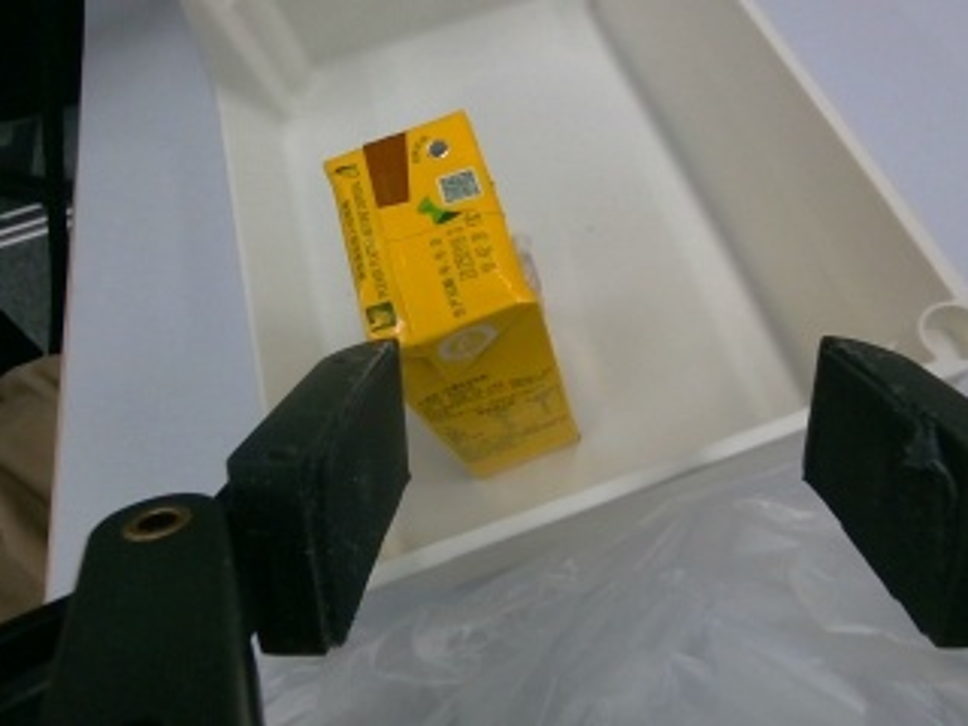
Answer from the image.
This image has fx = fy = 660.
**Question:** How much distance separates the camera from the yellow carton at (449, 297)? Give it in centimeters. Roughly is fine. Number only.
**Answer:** 15

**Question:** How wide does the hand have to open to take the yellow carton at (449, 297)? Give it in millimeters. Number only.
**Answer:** 36

